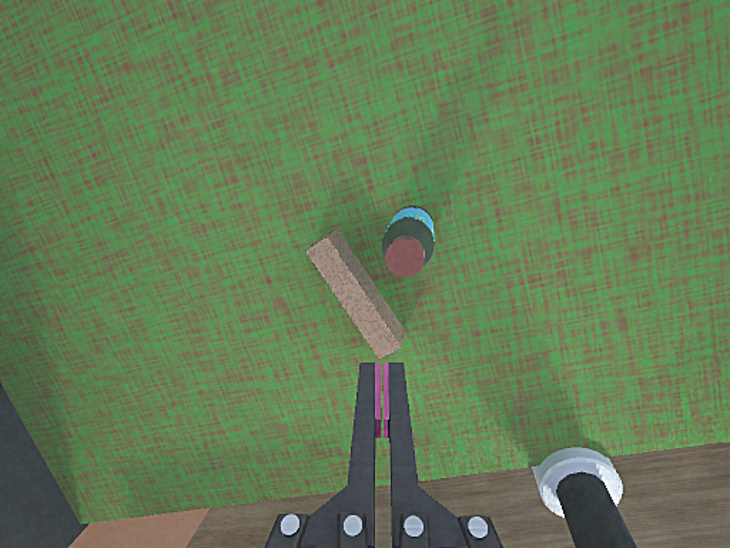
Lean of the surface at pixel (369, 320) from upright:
90 deg
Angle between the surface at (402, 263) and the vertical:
90 deg
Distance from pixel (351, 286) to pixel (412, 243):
12.8 cm
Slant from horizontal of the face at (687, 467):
90 deg
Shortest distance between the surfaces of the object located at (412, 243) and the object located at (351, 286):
4.8 cm
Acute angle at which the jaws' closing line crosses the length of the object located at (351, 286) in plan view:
58 deg
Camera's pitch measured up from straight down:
19 deg
